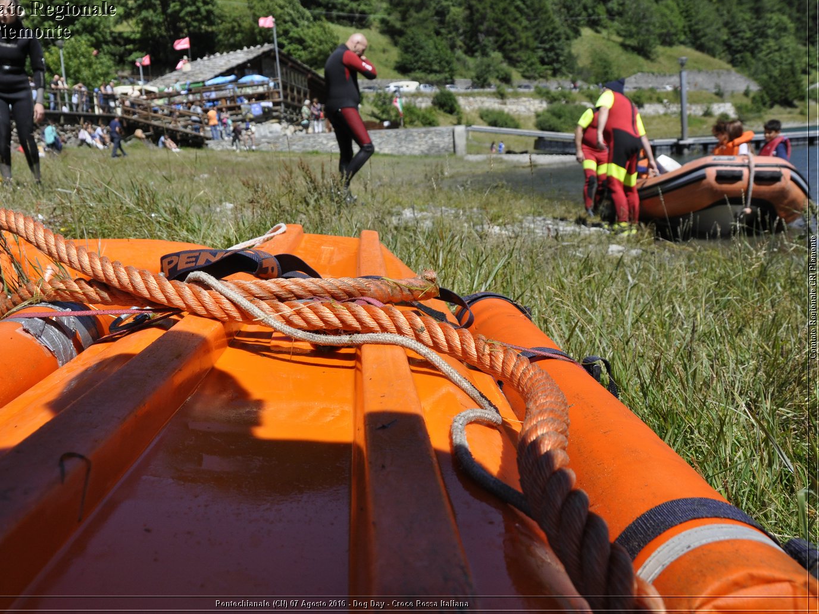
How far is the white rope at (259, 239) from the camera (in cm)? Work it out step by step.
Endpoints: (233, 249), (286, 224)
Physical span ≈ 27.1 cm
Span in pixels = √((286 - 233)² + (249 - 224)²) = 59 px
Focal length ≈ 590 px
Distance from the camera = focal length × physical span / span in pixels = 590 × 27.1 / 59 = 271.0 cm
